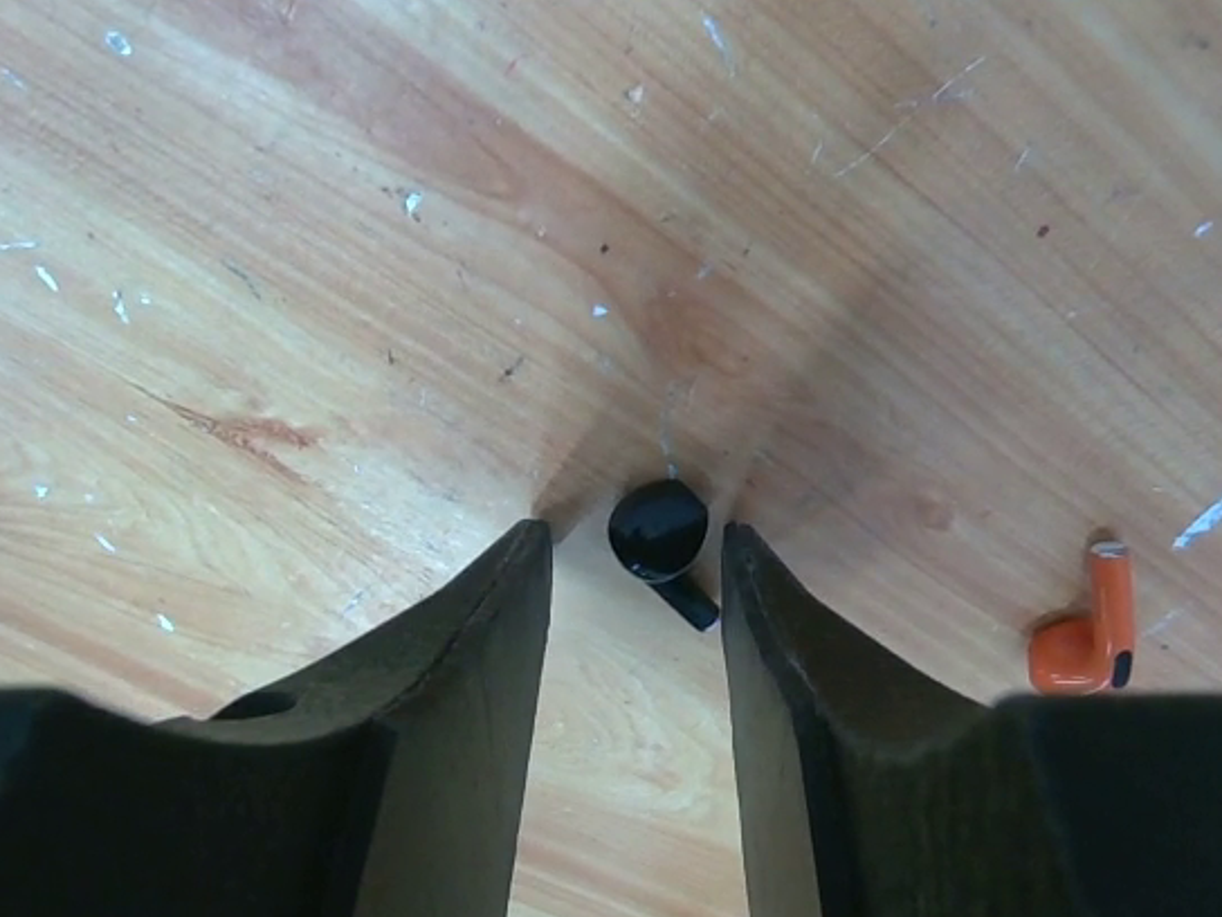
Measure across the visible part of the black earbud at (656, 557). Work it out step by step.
True size ≈ 1.3 cm
Opposite edges: (618, 561), (697, 553)
Size in pixels = sqrt((697 - 618)^2 + (561 - 553)^2) = 79 px
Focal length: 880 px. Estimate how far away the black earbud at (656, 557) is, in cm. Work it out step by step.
Distance from the camera = focal length * true size / size in pixels = 880 * 1.3 / 79 = 14.5 cm
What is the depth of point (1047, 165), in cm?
11.1
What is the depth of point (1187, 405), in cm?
12.9
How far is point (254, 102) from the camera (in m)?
0.112
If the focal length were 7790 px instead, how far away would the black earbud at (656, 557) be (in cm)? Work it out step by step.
Distance from the camera = focal length * true size / size in pixels = 7790 * 1.3 / 79 = 128.2 cm
